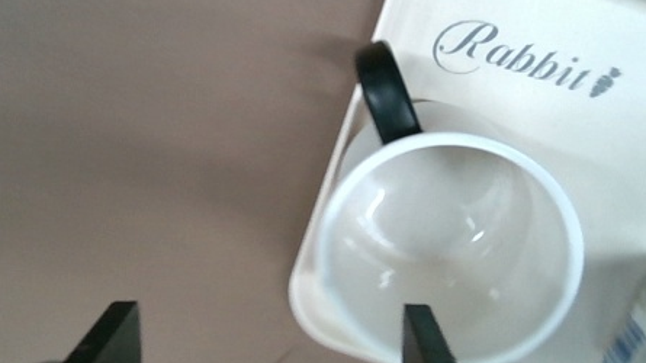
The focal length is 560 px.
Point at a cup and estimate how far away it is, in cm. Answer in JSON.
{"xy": [440, 218], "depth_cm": 28.2}
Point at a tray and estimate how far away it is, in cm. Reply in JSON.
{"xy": [622, 82], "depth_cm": 25.8}
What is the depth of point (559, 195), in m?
0.19
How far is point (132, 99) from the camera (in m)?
0.29
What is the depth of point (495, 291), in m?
0.24
